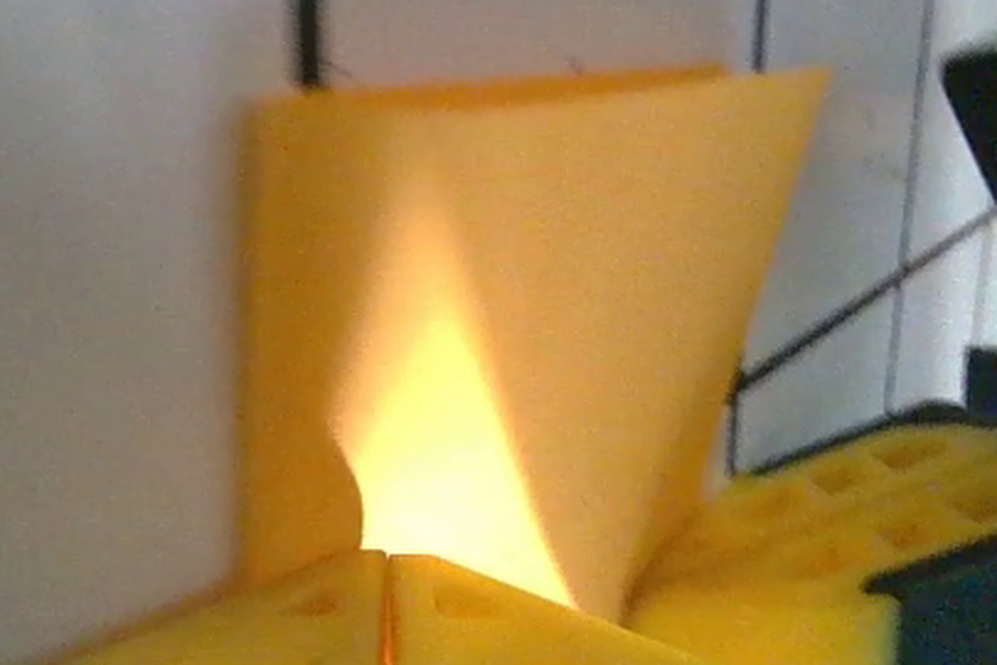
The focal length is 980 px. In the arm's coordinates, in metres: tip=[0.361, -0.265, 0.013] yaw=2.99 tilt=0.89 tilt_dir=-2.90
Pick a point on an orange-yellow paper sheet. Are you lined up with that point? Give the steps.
Orange-yellow paper sheet: at (505, 277)
Where the gripper would land if it went straight down: (345, 582)
Offset right in the picture ≈ 0.024 m
Offset up in the picture ≈ 0.028 m
Picture right, in the arm's axes = (cos(yaw), sin(yaw)) = (cos(2.99), sin(2.99)) = (-0.989, 0.151)
Picture up, in the arm's axes = (-sin(yaw), cos(yaw)) = (-0.151, -0.989)
Move = offset right × picture right + offset up × picture up = 0.024 × (-0.989, 0.151) + 0.028 × (-0.151, -0.989) = (-0.028, -0.024) m
New position = tip + move = (0.361, -0.265) + (-0.028, -0.024) = (0.333, -0.289) m
Length of the move = √((-0.028)² + (-0.024)²) = 0.037 m
Lined up (within 0.02 m)? 0.037 ≥ 0.02, so no
